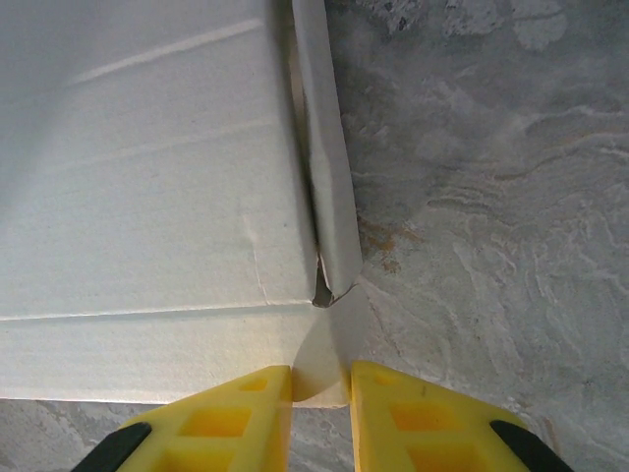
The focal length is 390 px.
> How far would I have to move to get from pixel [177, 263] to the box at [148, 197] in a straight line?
0.8 inches
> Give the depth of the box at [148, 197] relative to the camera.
4.1 inches
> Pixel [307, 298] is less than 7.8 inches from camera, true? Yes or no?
yes
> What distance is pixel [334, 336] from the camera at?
3.6 inches
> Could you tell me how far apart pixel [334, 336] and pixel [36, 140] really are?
4.2 inches
